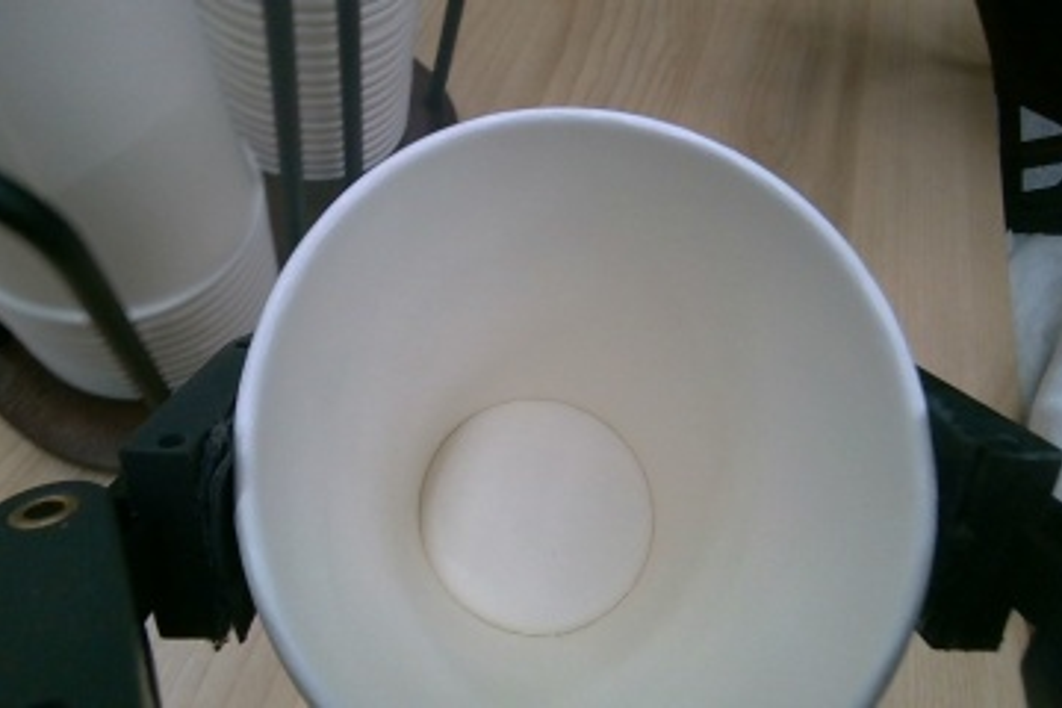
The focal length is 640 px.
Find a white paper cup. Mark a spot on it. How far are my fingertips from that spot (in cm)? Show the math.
Where the fingertips would meet: at (539, 390), depth ≈ 11.2 cm
White paper cup: at (588, 464), depth ≈ 12.8 cm
Forward = object depth − fingertip depth = 12.8 − 11.2 = 1.6 cm
Right of the fingertips ≈ 1.2 cm
Down from the fingertips ≈ 1.6 cm
Straight-line distance = √(forward² + right² + down²) = √(1.6² + 1.2² + 1.6²) = 2.6 cm
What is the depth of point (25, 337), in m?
0.162
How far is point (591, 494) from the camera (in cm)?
12.5
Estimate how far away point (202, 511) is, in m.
0.065
